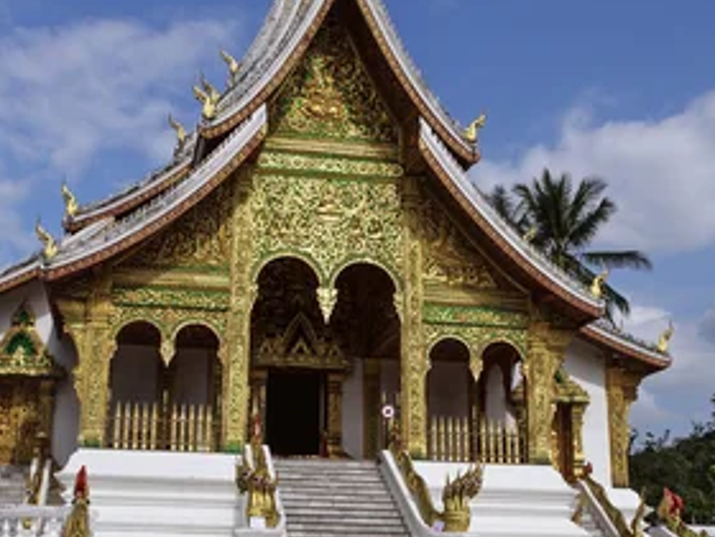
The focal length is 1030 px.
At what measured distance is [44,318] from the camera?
700 inches

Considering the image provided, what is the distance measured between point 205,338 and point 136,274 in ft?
8.04

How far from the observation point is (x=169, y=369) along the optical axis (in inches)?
718

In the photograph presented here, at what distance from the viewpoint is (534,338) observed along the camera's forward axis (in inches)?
680

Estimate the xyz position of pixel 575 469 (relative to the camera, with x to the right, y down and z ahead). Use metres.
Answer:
(3.96, 3.65, 18.78)

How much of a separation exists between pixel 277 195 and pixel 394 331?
316 cm

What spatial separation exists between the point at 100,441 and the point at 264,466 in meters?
2.93

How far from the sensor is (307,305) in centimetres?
1912

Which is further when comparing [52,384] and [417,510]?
[52,384]

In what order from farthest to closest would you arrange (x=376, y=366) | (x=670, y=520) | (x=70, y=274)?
(x=376, y=366) > (x=70, y=274) > (x=670, y=520)

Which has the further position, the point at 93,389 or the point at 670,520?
the point at 93,389

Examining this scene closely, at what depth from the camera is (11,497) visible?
16.0 meters

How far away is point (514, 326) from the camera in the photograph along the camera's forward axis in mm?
17334

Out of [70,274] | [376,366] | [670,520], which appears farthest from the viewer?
[376,366]

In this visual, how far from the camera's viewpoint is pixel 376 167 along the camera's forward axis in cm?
1774

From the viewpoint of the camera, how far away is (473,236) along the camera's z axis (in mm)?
17418

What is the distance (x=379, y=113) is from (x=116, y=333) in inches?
237

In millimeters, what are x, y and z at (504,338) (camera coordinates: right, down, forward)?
(2428, 1174, 17202)

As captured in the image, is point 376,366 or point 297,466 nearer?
point 297,466

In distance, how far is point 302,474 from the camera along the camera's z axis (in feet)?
51.0

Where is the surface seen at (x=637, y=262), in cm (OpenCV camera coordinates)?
(824, -17, 3098)

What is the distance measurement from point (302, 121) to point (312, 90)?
2.11ft

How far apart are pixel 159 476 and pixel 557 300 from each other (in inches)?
281
